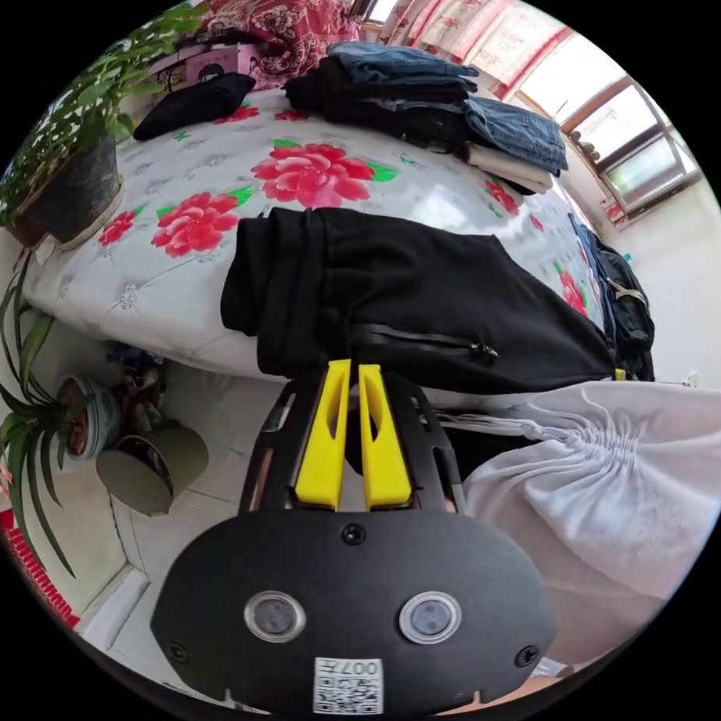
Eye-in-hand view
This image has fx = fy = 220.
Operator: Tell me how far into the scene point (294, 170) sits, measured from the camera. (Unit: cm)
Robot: That's 28.5 centimetres.
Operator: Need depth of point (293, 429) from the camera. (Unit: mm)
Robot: I'd estimate 79 millimetres.
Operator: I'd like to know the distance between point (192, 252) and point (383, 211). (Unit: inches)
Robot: Around 11.8 inches.
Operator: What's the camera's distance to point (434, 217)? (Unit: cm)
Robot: I'd estimate 35.4 centimetres.
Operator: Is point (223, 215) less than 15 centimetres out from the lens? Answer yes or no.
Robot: No
